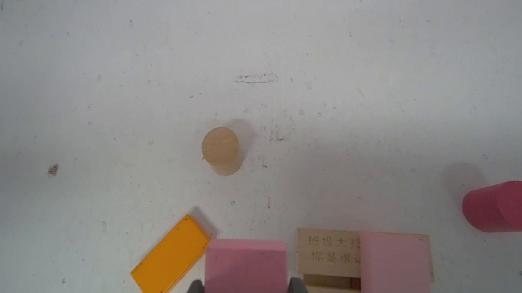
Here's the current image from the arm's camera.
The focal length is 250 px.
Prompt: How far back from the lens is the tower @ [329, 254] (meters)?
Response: 0.145 m

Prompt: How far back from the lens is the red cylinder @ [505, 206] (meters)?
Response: 0.155 m

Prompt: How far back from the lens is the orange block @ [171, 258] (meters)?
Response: 0.182 m

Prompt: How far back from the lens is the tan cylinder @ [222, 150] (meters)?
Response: 0.186 m

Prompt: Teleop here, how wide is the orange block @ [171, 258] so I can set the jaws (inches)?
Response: 1.1 in

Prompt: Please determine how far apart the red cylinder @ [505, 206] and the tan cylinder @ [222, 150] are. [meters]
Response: 0.184 m

